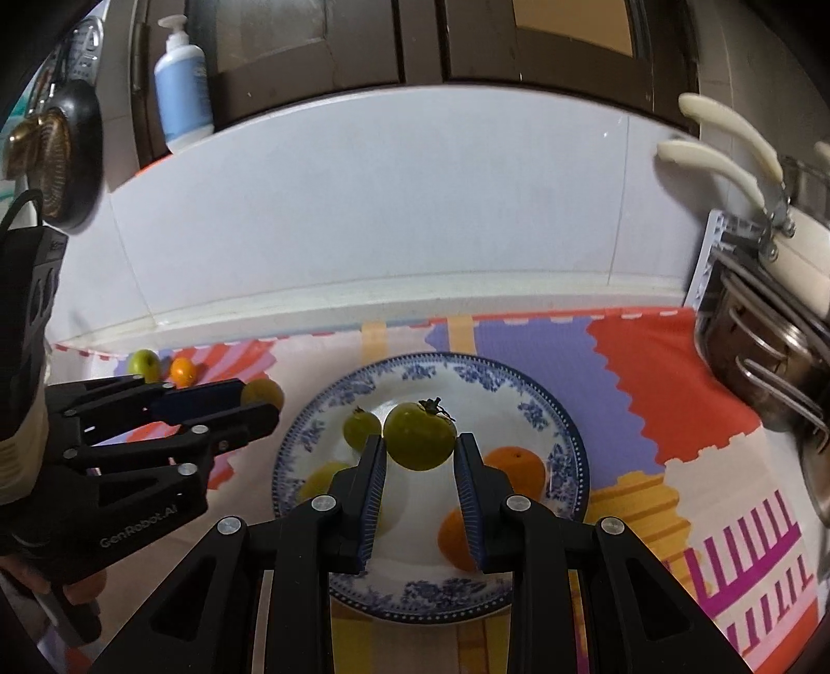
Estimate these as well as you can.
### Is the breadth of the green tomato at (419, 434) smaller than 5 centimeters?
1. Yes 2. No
1. Yes

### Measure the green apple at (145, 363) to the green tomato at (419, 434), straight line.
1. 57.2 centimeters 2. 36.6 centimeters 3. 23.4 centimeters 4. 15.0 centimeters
2. 36.6 centimeters

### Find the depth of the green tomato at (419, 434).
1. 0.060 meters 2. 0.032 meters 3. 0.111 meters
3. 0.111 meters

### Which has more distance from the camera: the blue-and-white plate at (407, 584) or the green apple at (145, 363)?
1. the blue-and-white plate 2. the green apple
2. the green apple

